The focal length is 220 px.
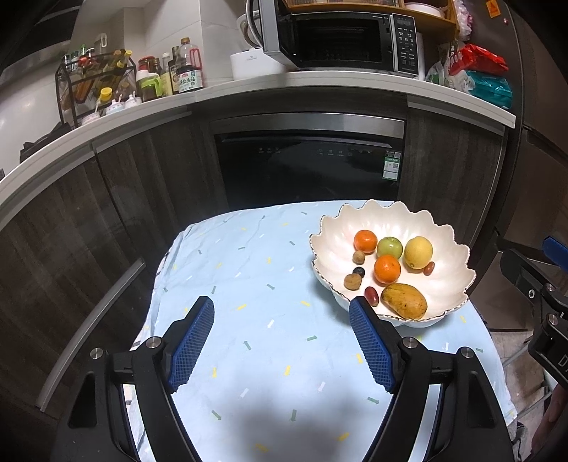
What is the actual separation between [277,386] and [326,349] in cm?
8.2

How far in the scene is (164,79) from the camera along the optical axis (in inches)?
23.98

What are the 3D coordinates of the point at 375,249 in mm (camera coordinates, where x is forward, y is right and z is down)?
(389, 181, 15)

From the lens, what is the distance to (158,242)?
578 millimetres

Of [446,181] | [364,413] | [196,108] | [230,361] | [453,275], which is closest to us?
[364,413]

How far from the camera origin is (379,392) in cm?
20.1

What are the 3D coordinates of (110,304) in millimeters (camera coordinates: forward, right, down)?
(422, -448, 164)

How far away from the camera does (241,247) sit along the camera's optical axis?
44.0cm

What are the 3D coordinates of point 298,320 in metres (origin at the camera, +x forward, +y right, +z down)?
(0.303, 0.025, 0.116)

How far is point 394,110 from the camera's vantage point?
0.419m

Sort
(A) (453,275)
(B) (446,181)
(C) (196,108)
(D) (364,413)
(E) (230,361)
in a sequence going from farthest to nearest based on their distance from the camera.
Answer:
(C) (196,108) > (B) (446,181) > (A) (453,275) > (E) (230,361) > (D) (364,413)

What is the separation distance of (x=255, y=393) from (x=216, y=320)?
13.0 cm

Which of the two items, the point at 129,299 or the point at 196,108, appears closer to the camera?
the point at 129,299

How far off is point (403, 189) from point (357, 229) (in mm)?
270

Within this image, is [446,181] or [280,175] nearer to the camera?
[446,181]

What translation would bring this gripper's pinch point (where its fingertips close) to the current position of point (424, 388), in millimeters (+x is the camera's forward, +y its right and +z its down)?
(-84, 46, 12)

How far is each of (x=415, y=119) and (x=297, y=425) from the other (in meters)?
0.649

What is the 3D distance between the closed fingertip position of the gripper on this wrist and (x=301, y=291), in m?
0.221

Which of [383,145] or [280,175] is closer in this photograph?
[383,145]

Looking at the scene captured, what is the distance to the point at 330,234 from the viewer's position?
38.4 centimetres

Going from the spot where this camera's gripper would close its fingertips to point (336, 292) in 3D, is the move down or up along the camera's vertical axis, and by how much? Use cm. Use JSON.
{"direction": "down", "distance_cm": 2.7}

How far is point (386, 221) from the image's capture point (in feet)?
1.344

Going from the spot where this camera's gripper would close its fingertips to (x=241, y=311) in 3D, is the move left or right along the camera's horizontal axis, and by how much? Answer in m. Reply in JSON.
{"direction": "left", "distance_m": 0.061}

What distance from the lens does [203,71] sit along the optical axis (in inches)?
23.34

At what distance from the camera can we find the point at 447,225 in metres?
0.326

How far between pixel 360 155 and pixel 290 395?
56.6cm

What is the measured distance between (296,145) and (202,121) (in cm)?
33.6
